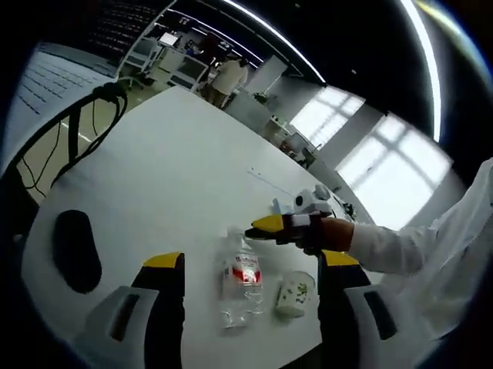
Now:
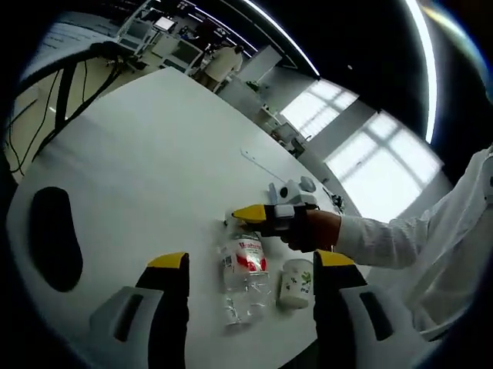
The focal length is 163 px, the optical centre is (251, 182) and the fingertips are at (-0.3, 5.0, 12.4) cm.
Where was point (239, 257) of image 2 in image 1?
[235, 269]
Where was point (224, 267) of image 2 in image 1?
[223, 278]
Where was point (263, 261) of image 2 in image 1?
[258, 273]
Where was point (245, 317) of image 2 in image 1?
[239, 321]
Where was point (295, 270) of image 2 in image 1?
[292, 282]
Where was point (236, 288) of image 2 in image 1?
[234, 296]
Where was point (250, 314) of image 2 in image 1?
[244, 320]
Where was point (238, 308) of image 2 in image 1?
[233, 314]
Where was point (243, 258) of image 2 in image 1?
[238, 271]
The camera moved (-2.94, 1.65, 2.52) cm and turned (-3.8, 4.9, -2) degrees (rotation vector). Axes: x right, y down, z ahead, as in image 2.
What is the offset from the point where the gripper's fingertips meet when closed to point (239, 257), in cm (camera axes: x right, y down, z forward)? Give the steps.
Same point in image 1: (235, 269)
Lens distortion: too large to triangulate
Estimated depth ≈ 18.5 cm
Right of the camera ≈ -1.4 cm
Down from the camera ≈ 9.2 cm
From the fingertips = (right, down, depth) − fingertips = (-1.4, 9.2, 18.5) − (-0.3, 5.0, 12.4) = (-1.1, 4.2, 6.1) cm
Between the fingers? no
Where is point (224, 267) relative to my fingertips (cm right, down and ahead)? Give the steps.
Same point in image 1: (223, 278)
Lens distortion: too large to triangulate
Estimated depth ≈ 19.3 cm
Right of the camera ≈ -3.6 cm
Down from the camera ≈ 11.2 cm
From the fingertips = (right, down, depth) − fingertips = (-3.6, 11.2, 19.3) − (-0.3, 5.0, 12.4) = (-3.3, 6.2, 6.9) cm
Between the fingers? no
